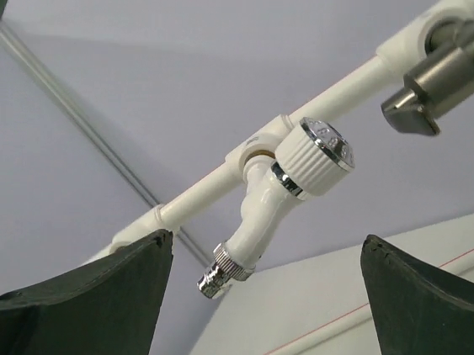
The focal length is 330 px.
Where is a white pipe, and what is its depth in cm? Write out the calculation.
Pixel: (371, 77)
Edge pixels: (333, 85), (350, 109)
Span in pixels = √((350 − 333)² + (109 − 85)²) = 29 px
True span ≈ 2.3 cm
Depth = focal length × true span ÷ span in pixels = 330 × 2.3 ÷ 29 = 26.2 cm
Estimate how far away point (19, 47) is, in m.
0.82
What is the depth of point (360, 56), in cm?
54.2
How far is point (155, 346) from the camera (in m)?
0.86
